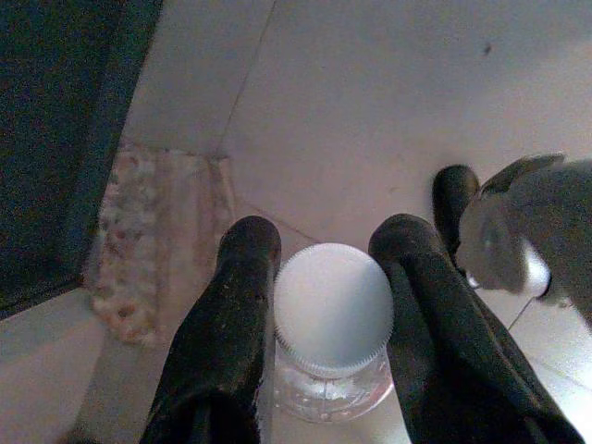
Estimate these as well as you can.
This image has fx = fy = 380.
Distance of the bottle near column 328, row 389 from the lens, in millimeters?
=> 89
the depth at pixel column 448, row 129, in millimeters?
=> 565
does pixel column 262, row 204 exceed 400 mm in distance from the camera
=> yep
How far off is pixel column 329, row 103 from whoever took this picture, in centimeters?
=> 59.1
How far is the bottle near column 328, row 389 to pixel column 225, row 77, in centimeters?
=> 59.7
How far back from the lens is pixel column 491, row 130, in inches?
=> 21.8
